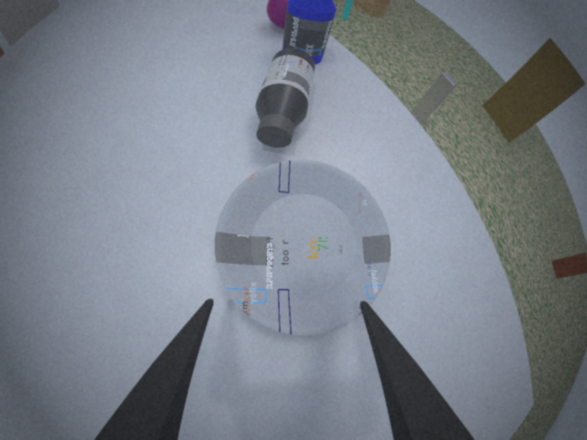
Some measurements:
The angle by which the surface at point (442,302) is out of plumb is 90°.
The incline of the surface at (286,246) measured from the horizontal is 0°.
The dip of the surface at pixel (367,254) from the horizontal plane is 28°.
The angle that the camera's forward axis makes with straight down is 17°.
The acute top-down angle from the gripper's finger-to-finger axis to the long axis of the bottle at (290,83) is 82°.
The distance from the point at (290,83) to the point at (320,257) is 5.8in.
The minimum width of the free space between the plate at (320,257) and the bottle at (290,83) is 0.6in.
